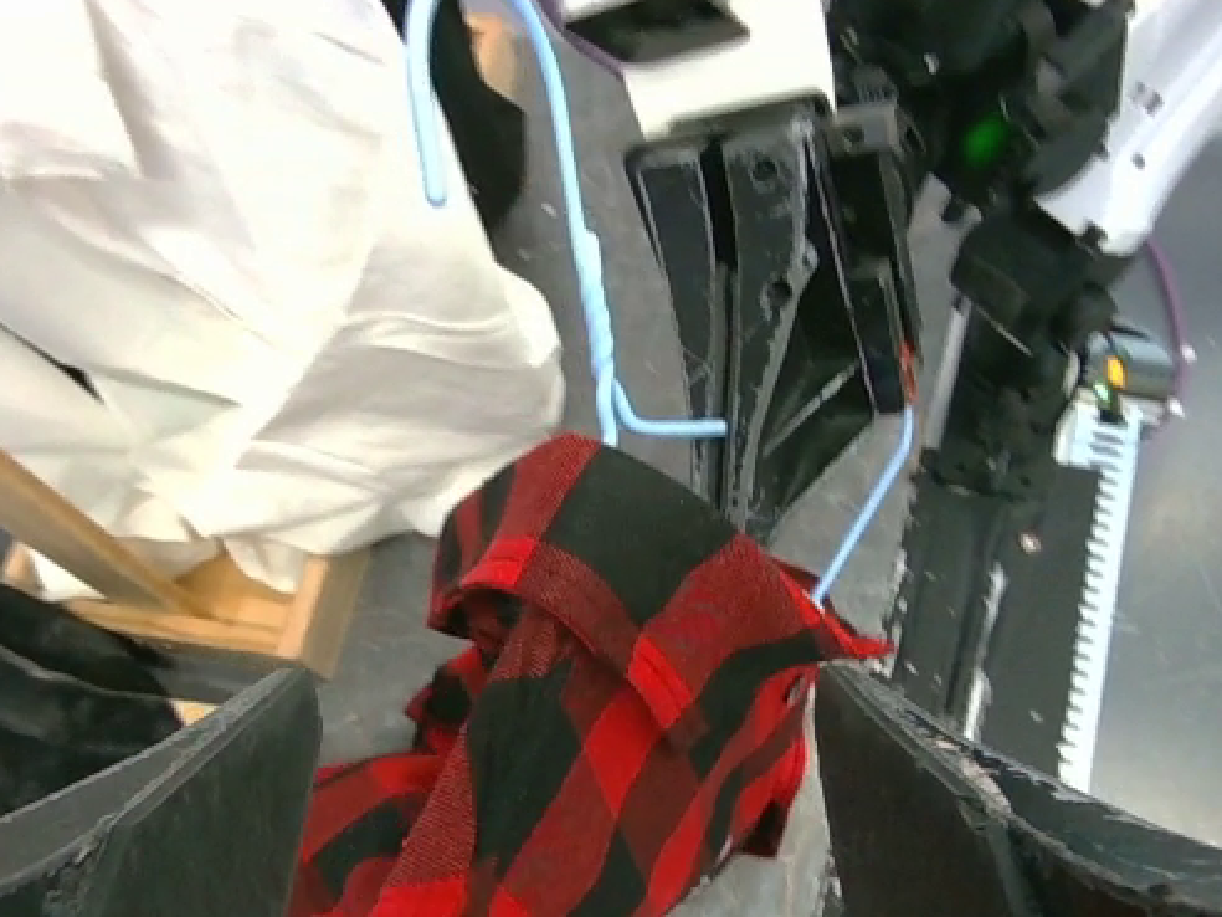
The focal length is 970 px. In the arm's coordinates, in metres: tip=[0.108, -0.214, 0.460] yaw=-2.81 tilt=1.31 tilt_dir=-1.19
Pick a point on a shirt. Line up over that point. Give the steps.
Shirt: at (614, 729)
Going straight down, the gripper lands at: (651, 808)
Offset right in the image ~ -0.005 m
Offset up in the image ~ 0.013 m
Image right, in the arm's axes = (cos(yaw), sin(yaw)) = (cos(-2.81), sin(-2.81)) = (-0.946, -0.326)
Image up, in the arm's axes = (-sin(yaw), cos(yaw)) = (0.326, -0.946)
Move = offset right * image right + offset up * image up = -0.005 * (-0.946, -0.326) + 0.013 * (0.326, -0.946) = (0.009, -0.011) m
Target = tip + move = (0.108, -0.214) + (0.009, -0.011) = (0.117, -0.225) m
Distance to move = sqrt(0.009**2 + (-0.011)**2) = 0.014 m
Lined up before moving (within 0.02 m)? 0.014 < 0.02, so yes
